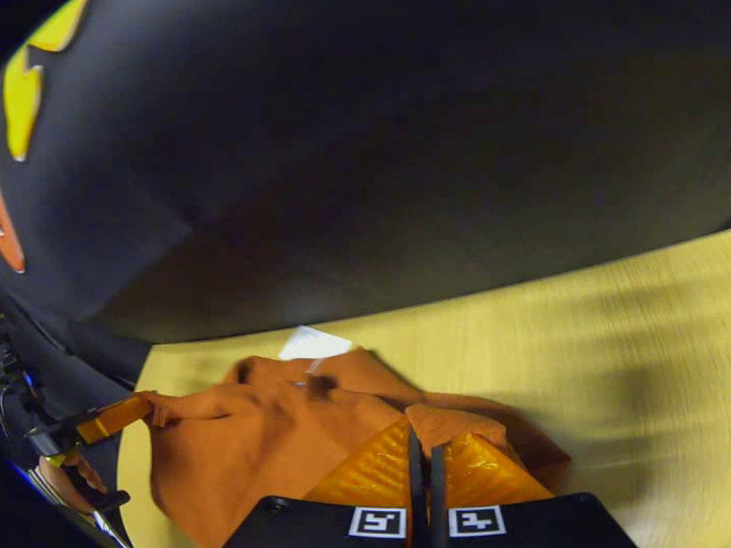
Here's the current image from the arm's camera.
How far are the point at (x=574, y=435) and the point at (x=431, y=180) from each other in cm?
17.6
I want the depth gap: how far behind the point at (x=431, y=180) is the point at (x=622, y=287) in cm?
4.4
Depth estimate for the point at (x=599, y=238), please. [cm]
16.6
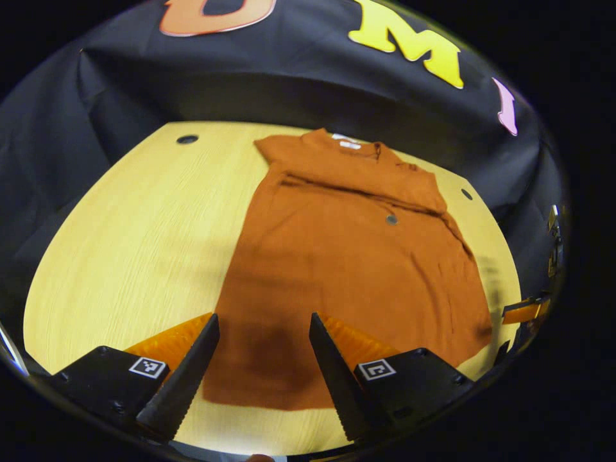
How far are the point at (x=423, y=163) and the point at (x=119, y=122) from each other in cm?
80.4
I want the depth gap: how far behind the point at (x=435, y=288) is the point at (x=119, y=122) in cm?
4.5
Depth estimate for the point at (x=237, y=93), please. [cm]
29.1
